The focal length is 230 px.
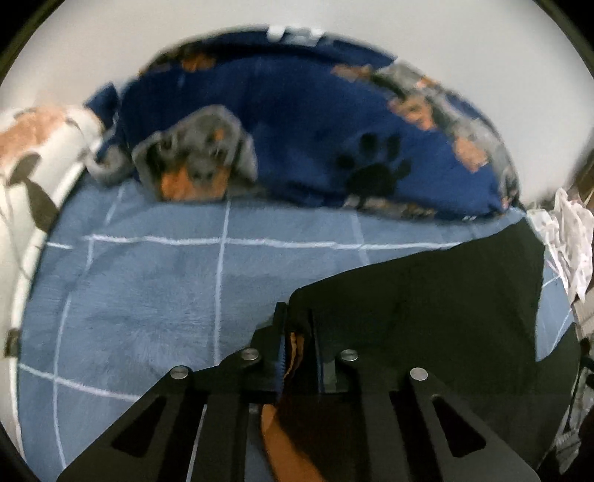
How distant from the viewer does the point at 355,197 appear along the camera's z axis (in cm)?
22.4

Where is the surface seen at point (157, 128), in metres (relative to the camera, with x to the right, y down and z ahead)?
(-0.141, -0.123, 0.175)

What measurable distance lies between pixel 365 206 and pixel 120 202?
0.251m

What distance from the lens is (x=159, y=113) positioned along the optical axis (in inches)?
7.00

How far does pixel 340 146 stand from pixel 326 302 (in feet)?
0.445

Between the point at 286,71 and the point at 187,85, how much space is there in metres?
0.110

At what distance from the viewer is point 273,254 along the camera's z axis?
178 mm

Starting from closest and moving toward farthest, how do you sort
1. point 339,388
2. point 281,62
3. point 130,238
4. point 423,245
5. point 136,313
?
point 339,388
point 136,313
point 130,238
point 281,62
point 423,245

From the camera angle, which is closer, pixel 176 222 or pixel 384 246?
pixel 176 222

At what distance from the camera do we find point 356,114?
0.587 feet

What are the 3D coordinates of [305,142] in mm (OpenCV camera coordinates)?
(7, -92, 180)

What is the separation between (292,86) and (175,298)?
0.659 ft

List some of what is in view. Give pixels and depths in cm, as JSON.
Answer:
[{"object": "dog-print blanket", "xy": [297, 122], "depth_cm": 17.2}]

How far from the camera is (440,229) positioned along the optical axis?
25.8cm

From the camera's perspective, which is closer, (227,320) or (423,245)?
(227,320)

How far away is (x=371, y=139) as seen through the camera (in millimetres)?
189

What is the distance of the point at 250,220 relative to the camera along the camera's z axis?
193 mm

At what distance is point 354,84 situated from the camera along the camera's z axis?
18.0 cm
